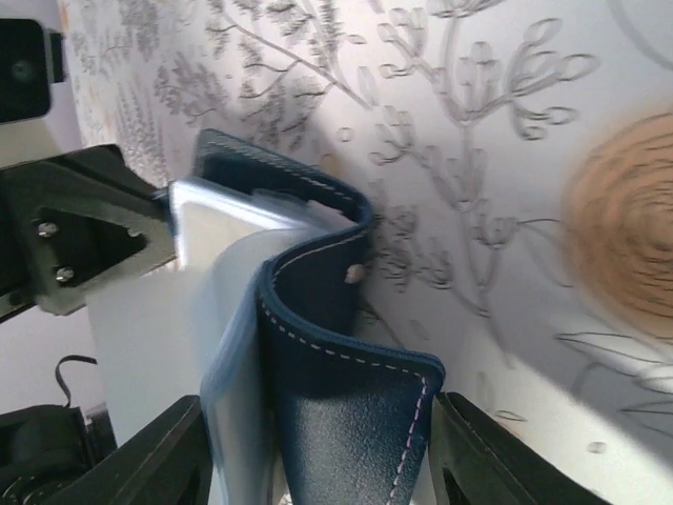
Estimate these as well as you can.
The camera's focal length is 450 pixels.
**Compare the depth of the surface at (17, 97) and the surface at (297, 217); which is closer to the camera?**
surface at (297, 217)

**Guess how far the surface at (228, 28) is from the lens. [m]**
0.182

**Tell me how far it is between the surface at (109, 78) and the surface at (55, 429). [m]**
0.304

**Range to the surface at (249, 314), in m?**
0.099

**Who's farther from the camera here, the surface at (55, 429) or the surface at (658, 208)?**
surface at (55, 429)

